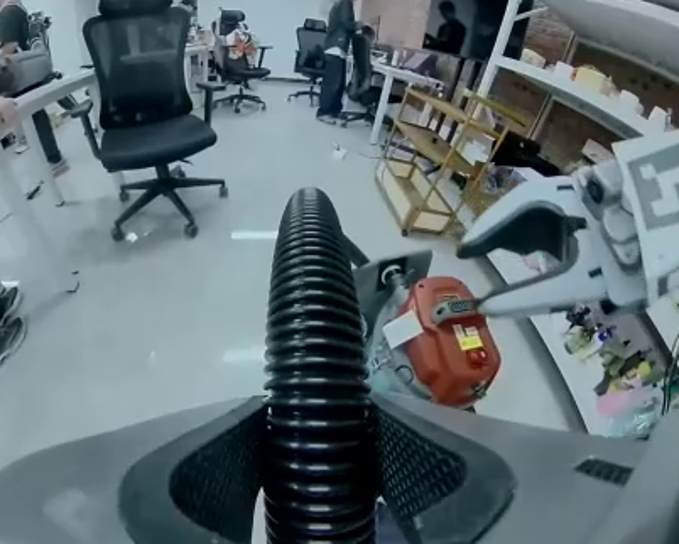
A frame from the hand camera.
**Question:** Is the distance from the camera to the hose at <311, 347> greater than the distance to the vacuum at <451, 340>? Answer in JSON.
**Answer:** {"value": false}

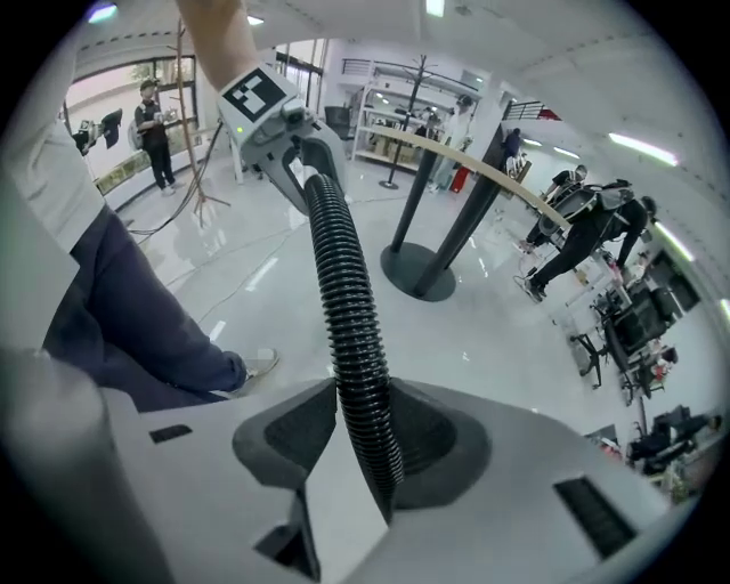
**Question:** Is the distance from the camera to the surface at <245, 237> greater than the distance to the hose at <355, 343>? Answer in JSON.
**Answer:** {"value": true}

